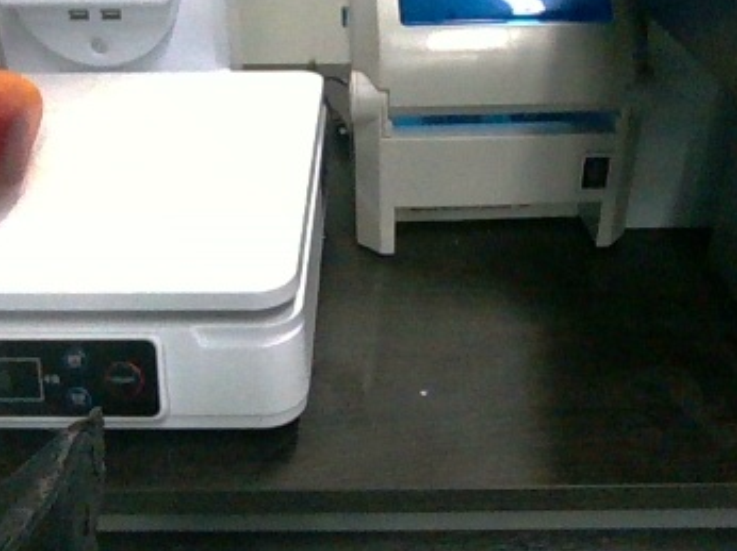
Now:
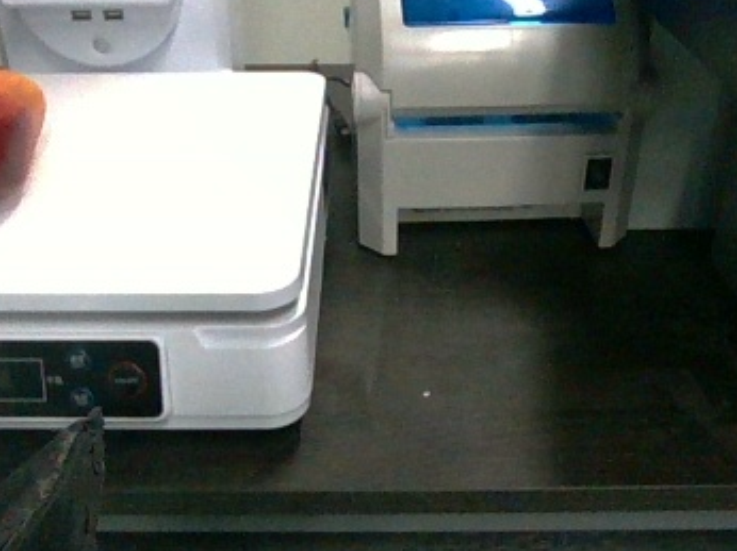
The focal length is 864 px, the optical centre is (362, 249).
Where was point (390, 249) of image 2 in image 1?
[388, 249]
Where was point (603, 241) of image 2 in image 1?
[601, 240]
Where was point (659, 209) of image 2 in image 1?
[656, 207]
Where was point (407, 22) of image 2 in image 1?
[405, 21]
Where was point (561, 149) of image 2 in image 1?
[559, 149]
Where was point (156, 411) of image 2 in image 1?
[153, 410]
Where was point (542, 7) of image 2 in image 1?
[540, 6]
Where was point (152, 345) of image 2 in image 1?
[149, 344]
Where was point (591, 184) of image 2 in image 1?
[588, 182]
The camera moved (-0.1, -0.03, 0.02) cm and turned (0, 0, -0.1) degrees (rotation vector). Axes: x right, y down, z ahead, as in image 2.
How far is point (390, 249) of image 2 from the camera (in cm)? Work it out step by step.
In image 1: (388, 249)
Lens distortion: small
Without the rotation = (388, 249) rotated by (0, 0, 0.1) degrees = (388, 249)
Parallax in x = 388 - 390 = -2 px, too small to triangulate
Estimated depth: about 55.3 cm
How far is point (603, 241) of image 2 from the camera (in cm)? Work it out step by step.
In image 1: (601, 240)
Lens distortion: small
Without the rotation = (601, 240) rotated by (0, 0, 0.1) degrees = (601, 240)
Parallax in x = 601 - 603 = -2 px, too small to triangulate
Estimated depth: about 55.0 cm
